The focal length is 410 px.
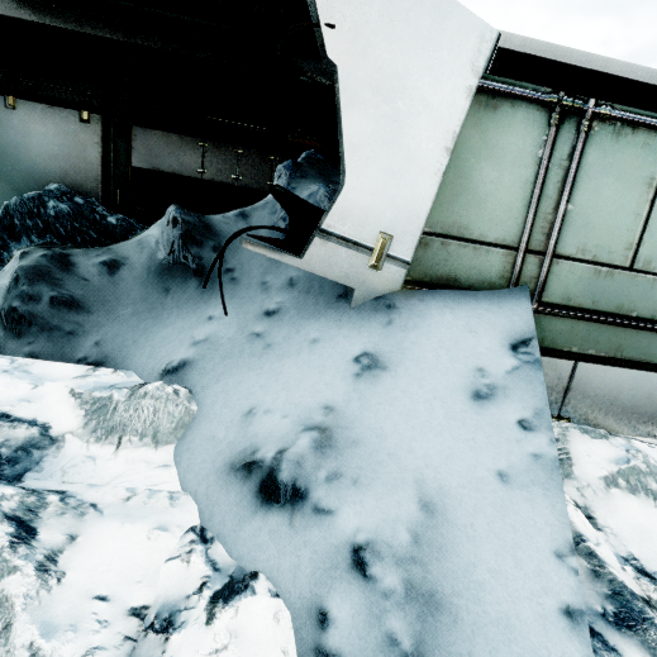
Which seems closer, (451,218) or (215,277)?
(451,218)

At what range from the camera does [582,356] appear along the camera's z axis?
3265mm

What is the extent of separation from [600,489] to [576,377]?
1054 millimetres

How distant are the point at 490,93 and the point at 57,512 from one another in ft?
11.5

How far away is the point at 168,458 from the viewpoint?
2380mm

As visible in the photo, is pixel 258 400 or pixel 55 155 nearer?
pixel 258 400

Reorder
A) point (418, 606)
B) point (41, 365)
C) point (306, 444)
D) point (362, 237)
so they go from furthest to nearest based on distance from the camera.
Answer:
point (41, 365) → point (362, 237) → point (306, 444) → point (418, 606)

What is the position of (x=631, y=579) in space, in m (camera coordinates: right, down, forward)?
(1.61, 1.34, 1.98)

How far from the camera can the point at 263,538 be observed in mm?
1784

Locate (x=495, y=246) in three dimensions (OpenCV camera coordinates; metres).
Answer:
(1.27, -0.61, 3.06)

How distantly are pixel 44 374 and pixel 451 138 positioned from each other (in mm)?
3320

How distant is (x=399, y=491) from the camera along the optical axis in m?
1.78

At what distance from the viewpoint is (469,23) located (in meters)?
2.71

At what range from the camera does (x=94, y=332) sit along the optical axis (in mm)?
3627

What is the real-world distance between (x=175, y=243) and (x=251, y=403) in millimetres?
2225

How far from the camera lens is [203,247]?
4.01m

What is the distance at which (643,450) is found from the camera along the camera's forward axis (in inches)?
115

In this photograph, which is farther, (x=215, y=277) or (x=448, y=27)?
(x=215, y=277)

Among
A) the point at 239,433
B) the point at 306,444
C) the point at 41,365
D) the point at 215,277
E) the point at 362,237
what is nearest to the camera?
the point at 306,444

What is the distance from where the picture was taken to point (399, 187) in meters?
2.88

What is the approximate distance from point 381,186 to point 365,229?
1.00ft

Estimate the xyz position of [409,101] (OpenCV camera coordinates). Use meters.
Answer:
(0.54, -1.47, 2.74)

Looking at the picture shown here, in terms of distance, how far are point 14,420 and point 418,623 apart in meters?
2.35
